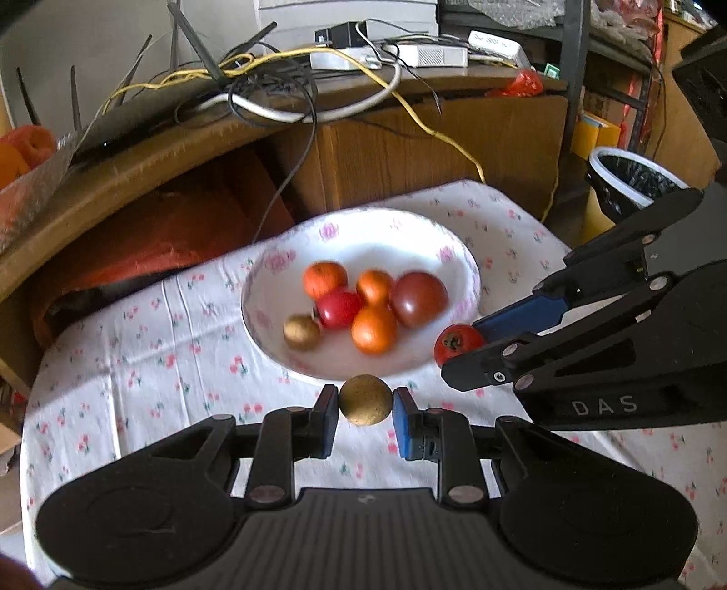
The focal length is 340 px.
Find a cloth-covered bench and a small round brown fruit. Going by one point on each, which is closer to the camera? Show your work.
Cloth-covered bench: at (136, 386), depth ~ 22.9 cm
Small round brown fruit: at (365, 400), depth ~ 15.2 cm
Depths: 15.2 < 22.9
Closer to the camera: small round brown fruit
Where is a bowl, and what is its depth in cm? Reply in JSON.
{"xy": [273, 282], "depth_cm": 27.6}
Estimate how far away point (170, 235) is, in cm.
29.6
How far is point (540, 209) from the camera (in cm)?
53.4
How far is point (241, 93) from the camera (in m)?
0.250
